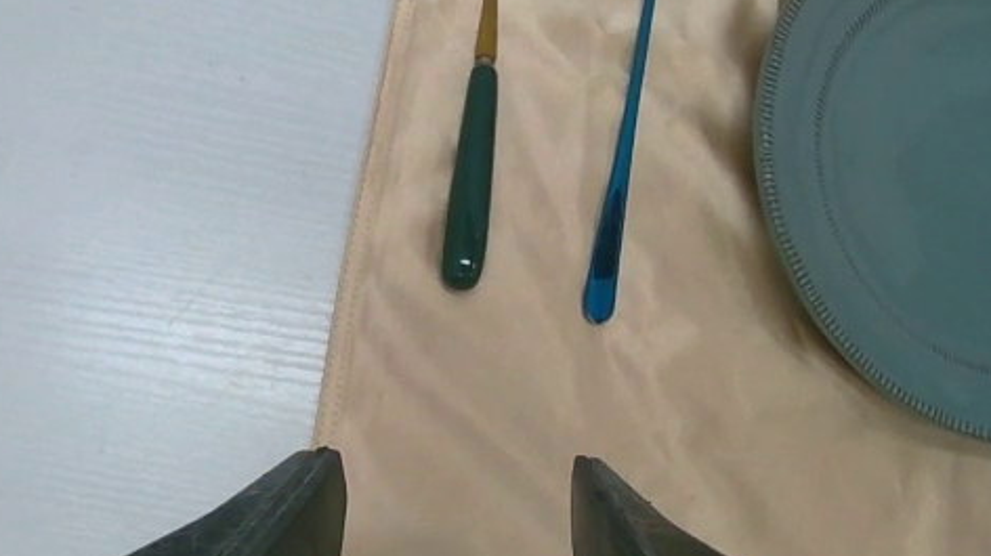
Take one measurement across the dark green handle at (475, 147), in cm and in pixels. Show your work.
True span: about 8.4 cm
Endpoints: (460, 290), (484, 63)
Span in the image = sqrt((484 - 460)^2 + (290 - 63)^2) = 228 px
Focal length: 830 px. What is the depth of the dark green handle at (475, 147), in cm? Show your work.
Depth = focal length * true span / span in the image = 830 * 8.4 / 228 = 30.6 cm
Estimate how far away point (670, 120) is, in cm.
30.9
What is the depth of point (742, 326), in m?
0.305
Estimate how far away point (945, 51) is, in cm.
32.7
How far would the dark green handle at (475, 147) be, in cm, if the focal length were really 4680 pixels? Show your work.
Depth = focal length * true span / span in the image = 4680 * 8.4 / 228 = 172.4 cm
